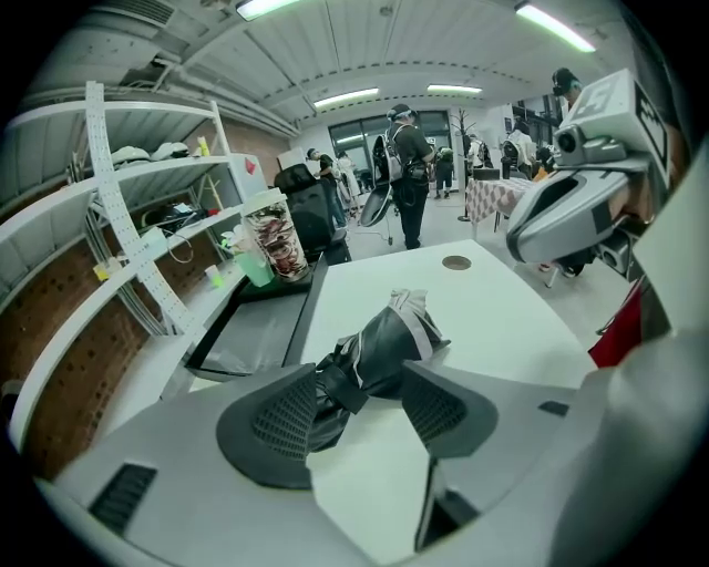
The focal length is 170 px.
> Can you see the umbrella?
yes
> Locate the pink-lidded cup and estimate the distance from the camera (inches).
not in the image
